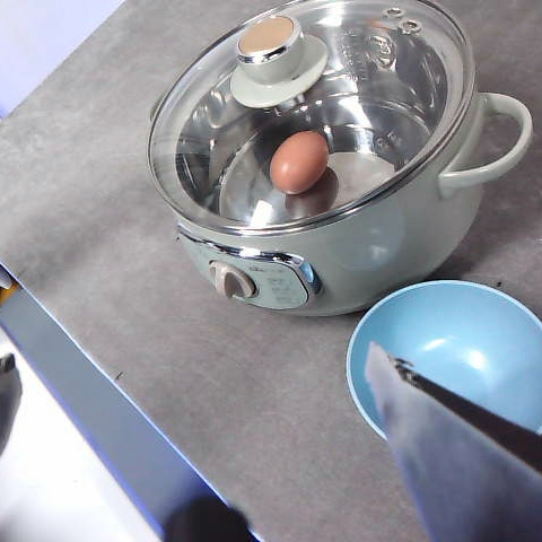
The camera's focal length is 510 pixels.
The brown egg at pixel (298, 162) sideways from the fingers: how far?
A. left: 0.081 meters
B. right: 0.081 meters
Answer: B
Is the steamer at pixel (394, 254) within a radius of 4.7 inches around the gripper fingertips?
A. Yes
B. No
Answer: B
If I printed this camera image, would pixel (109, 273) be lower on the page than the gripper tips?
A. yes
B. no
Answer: B
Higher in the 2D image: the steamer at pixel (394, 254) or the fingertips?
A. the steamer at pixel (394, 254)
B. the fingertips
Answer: A
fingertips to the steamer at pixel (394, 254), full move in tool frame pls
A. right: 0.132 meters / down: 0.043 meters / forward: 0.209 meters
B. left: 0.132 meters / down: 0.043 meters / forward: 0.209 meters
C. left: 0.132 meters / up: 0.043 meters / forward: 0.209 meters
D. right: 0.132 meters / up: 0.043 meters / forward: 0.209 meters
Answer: A
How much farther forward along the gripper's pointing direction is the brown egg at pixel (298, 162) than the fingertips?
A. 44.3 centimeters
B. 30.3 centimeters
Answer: B
